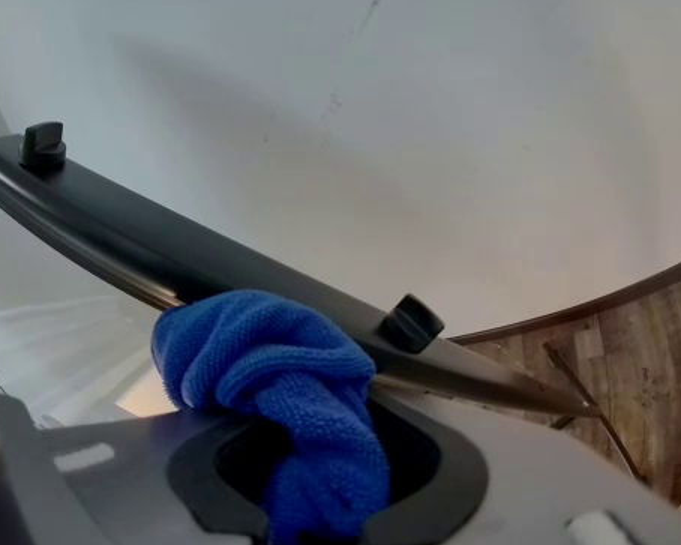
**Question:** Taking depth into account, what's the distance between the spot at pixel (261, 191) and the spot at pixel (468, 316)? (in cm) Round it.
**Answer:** Looks like 74cm.

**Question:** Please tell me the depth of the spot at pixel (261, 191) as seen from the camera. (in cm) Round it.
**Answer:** Roughly 47cm from the viewpoint.

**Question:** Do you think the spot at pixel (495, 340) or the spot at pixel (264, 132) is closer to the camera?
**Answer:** The spot at pixel (264, 132) sits closer.

